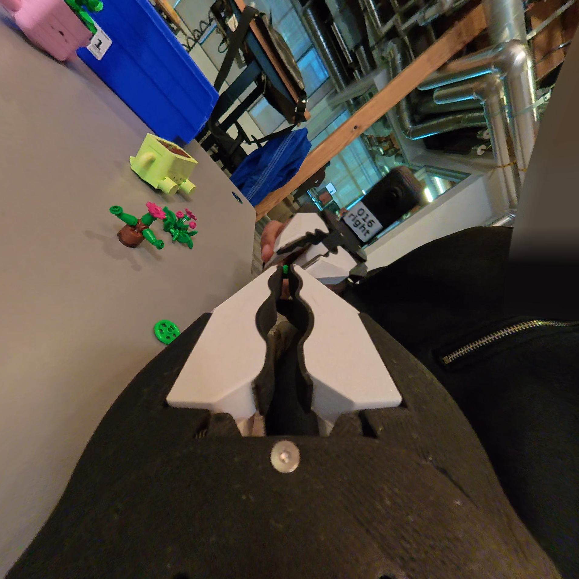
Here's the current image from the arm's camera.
1. Need depth of point column 402, row 157 from the camera. No need to be exact. Reply in plain English.
Roughly 4.7 m from the viewpoint.
2. Can you tell how far point column 507, row 164 is from the camera? No need to be exact. Reply in plain English.
2.3 m from the camera.
3. Between point column 200, row 51 and point column 115, row 498, how far is it? No need to be exact. Reply in plain English.
Estimated: 6.6 m.
4. What is the distance between the camera and point column 367, row 298? No need to be exact. Reply in plain English.
I'd estimate 0.3 m.
